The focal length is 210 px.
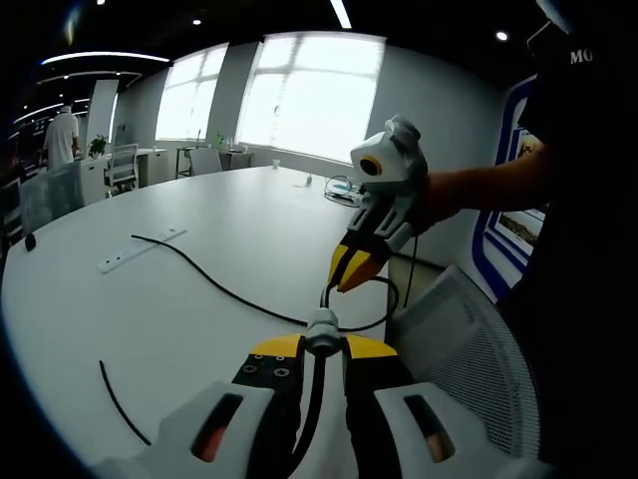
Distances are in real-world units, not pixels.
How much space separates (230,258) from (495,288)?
1967 mm

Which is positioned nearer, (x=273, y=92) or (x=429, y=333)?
(x=429, y=333)

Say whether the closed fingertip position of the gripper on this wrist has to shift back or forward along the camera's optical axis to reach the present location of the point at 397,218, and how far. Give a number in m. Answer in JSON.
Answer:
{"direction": "forward", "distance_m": 0.095}

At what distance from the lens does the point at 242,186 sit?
1.104 metres

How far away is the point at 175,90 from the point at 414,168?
15.177 feet

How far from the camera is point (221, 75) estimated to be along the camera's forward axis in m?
2.175

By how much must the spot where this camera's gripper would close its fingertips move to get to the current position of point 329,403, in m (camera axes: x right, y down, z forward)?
(0.006, 0.155, 0.103)

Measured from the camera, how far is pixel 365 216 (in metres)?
0.248

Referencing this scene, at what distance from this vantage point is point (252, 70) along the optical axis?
2082 millimetres

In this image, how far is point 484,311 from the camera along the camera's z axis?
0.227 m

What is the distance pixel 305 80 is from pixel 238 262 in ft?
8.387

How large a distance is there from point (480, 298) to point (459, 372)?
0.116 m

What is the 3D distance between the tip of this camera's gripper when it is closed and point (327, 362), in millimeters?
206

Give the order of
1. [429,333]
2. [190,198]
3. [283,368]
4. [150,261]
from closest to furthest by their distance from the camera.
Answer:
1. [283,368]
2. [429,333]
3. [150,261]
4. [190,198]

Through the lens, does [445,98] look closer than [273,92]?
Yes

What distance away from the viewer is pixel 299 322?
13.46 inches

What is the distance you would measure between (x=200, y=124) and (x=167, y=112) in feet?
3.926

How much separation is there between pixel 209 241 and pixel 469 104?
2631mm

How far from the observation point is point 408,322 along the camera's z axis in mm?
355

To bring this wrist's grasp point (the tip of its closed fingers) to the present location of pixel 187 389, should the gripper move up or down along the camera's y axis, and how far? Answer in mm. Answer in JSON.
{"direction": "down", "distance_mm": 130}

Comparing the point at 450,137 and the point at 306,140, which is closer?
the point at 450,137

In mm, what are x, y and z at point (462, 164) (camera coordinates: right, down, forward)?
(1509, -840, 1803)

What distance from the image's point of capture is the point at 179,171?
9.362 ft

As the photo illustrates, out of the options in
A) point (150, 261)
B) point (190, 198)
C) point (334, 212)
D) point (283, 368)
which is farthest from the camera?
point (334, 212)

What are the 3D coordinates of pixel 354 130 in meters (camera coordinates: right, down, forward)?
(0.359, -1.258, 2.123)

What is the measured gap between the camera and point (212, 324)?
28.9 centimetres

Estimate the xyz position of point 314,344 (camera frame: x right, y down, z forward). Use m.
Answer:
(-0.004, 0.056, 0.106)
